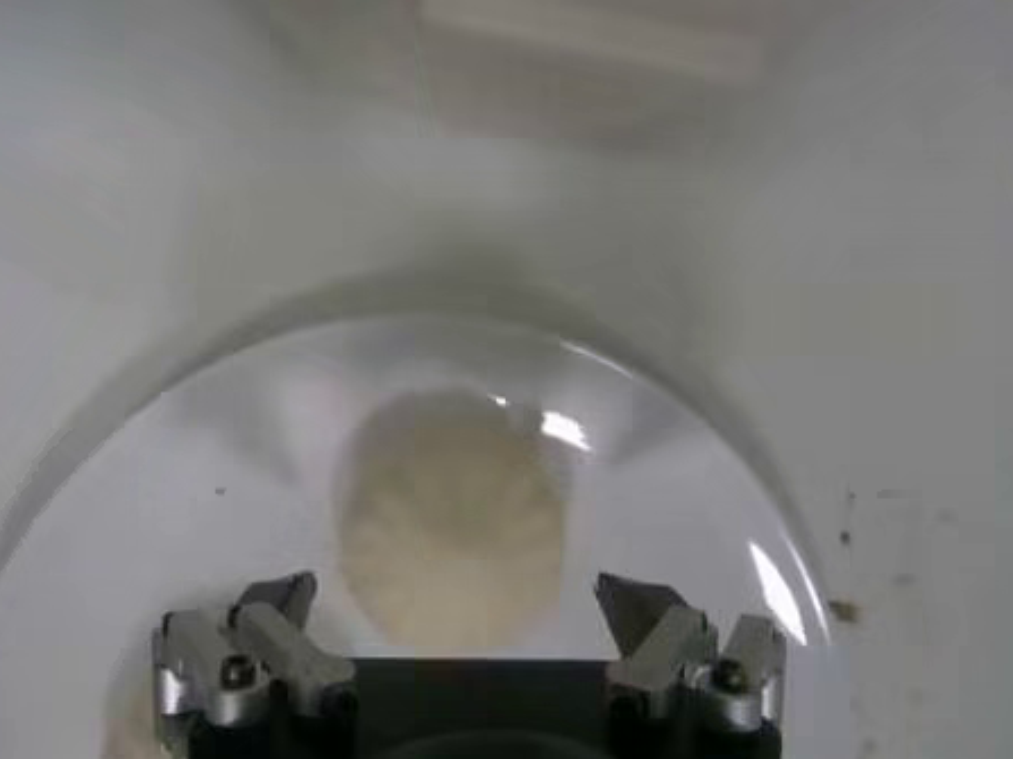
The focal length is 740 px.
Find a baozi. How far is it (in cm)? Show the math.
Position in the image: (454, 522)
Edge pixels: (341, 526), (563, 526)
Apparent size = 563 - 341 = 222 px
Physical size: about 8.3 cm
Depth = focal length * physical size / apparent size = 740 * 8.3 / 222 = 27.7 cm
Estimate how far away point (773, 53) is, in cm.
31.0
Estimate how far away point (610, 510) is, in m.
0.282
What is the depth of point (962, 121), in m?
0.321
